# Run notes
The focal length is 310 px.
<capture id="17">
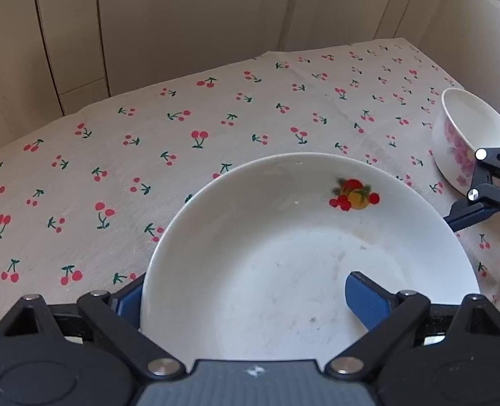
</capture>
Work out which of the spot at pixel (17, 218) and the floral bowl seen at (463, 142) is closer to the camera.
I'd say the spot at pixel (17, 218).

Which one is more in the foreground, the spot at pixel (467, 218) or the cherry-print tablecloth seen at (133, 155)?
The spot at pixel (467, 218) is nearer.

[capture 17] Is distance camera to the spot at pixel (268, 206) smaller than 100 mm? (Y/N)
N

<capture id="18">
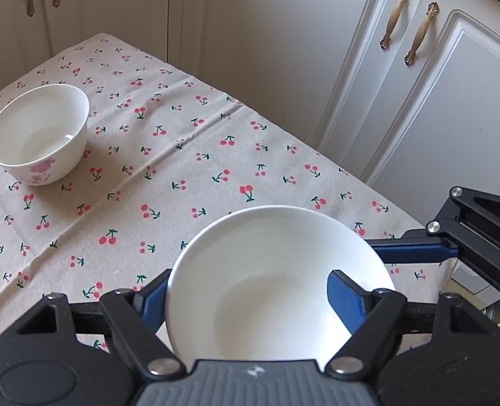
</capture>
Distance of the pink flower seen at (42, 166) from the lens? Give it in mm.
Depth: 215 mm.

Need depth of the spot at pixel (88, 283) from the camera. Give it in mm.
The depth is 213 mm.

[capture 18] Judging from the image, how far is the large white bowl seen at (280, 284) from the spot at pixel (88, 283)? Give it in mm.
~151 mm

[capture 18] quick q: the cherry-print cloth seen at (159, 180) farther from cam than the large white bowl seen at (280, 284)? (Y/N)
Y

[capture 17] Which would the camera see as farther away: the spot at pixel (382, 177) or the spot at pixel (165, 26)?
The spot at pixel (165, 26) is deeper.

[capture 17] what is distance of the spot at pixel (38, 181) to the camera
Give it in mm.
Approximately 175 mm.

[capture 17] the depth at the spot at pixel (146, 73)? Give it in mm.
Looks like 485 mm.

